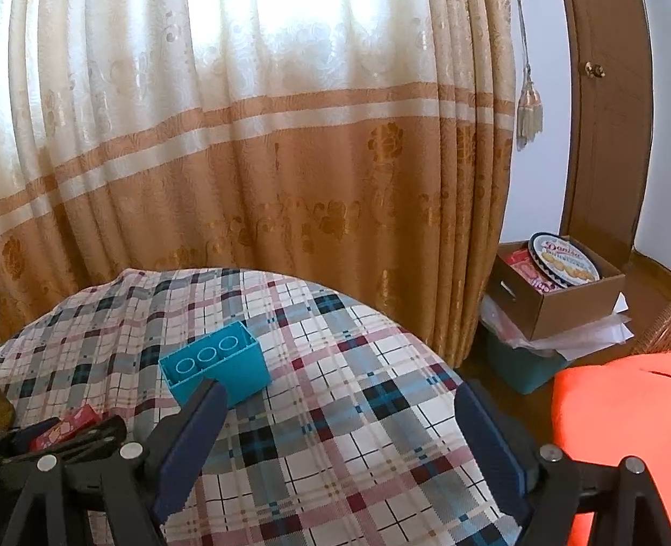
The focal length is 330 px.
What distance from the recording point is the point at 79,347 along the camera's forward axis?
249 millimetres

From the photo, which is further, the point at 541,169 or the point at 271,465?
the point at 541,169

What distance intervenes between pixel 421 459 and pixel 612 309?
94.7 cm

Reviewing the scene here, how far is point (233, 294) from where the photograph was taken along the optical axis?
30.2 centimetres

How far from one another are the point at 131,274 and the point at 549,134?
3.705 ft

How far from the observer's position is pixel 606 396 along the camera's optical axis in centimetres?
24.8

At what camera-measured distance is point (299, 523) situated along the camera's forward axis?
0.125 metres

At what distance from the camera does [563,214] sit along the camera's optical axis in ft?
3.261

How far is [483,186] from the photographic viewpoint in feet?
2.065

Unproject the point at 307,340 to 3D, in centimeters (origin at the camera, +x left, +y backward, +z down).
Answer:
(2.1, -24.0, 4.9)

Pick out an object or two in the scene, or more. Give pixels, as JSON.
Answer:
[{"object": "orange cushion", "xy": [653, 449]}]

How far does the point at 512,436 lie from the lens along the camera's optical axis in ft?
0.238

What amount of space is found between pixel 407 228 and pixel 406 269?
0.333 ft

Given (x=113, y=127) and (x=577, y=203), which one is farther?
(x=577, y=203)

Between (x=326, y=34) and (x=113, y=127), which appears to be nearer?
(x=113, y=127)

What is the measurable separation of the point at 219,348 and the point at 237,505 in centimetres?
9.6

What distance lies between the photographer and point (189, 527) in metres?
0.123

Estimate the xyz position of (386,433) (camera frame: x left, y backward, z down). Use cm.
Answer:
(-2.8, -16.4, 8.7)
